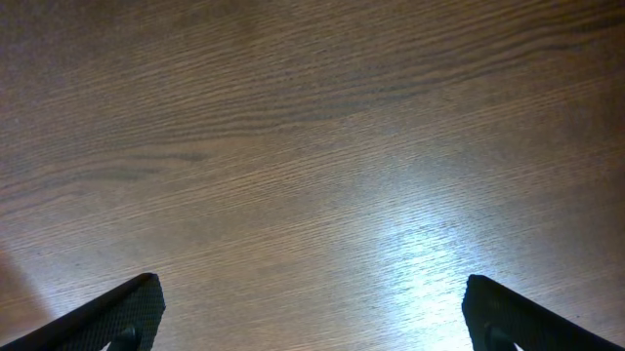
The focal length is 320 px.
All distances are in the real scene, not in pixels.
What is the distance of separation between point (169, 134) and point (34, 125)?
0.096 meters

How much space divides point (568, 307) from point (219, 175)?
31.8 cm

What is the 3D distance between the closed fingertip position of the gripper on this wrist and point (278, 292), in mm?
183

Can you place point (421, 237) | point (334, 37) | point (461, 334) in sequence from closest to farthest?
point (334, 37) → point (421, 237) → point (461, 334)

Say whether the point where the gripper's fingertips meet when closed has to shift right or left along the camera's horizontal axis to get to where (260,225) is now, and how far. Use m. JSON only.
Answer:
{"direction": "left", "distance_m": 0.038}

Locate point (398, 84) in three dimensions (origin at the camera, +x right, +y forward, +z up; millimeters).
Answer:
(62, 220, 63)

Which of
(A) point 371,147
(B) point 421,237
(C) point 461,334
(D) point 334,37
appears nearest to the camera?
(D) point 334,37

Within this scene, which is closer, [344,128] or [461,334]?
[344,128]

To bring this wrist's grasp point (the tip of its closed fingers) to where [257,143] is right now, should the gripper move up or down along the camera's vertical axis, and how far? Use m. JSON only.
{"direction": "up", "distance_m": 0.057}

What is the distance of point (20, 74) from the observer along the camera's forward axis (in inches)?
8.46

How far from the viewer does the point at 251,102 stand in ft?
0.729

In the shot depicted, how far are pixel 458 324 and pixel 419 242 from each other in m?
0.091

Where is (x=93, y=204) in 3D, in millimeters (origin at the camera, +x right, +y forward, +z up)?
(-166, 241, -23)

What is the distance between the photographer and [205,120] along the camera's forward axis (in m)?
0.225

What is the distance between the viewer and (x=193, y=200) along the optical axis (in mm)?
241

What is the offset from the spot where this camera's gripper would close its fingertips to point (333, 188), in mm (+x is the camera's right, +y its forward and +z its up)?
(18, 146, 24)

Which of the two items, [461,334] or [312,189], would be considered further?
[461,334]

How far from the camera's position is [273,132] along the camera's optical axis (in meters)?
0.228

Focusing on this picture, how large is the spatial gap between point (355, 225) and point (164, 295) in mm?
170

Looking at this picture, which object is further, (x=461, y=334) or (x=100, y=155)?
(x=461, y=334)

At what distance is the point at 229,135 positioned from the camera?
228 mm

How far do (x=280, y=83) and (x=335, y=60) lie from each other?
4.0cm

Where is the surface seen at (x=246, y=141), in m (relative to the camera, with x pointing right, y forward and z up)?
(-0.046, 0.230, 0.024)

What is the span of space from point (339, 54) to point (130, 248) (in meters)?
0.219

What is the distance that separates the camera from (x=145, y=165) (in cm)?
23.3

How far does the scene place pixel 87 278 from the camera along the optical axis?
0.846 feet

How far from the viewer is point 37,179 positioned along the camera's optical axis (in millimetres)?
235
